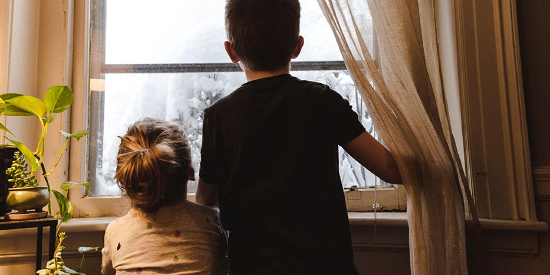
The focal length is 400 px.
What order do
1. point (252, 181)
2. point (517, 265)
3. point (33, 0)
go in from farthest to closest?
point (33, 0) → point (517, 265) → point (252, 181)

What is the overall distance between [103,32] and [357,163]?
0.98m

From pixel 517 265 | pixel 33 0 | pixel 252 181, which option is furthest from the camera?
pixel 33 0

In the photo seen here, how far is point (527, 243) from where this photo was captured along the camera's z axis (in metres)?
1.03

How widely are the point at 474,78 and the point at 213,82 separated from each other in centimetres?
80

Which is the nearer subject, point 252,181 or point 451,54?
point 252,181

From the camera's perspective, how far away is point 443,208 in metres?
0.94

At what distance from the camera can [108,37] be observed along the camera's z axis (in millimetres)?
1370

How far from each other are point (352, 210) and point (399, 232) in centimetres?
20

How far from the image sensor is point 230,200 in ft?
2.84

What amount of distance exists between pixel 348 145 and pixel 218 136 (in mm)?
295

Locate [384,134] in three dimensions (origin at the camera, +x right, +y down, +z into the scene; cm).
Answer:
(26, -1, 95)

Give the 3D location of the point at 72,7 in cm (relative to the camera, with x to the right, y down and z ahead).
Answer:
(-68, -43, 133)

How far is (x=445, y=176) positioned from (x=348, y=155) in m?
0.41

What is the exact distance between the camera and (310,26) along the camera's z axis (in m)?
1.35

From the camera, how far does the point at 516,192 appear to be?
1030 mm

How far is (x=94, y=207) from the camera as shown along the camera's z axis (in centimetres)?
128

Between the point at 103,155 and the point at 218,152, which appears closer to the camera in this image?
the point at 218,152

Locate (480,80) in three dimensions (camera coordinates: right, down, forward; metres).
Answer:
(0.56, -0.15, 1.07)

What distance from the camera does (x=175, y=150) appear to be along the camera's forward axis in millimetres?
915

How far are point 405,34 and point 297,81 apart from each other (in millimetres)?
312

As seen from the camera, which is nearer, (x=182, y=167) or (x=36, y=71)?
(x=182, y=167)

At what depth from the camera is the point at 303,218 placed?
32.5 inches
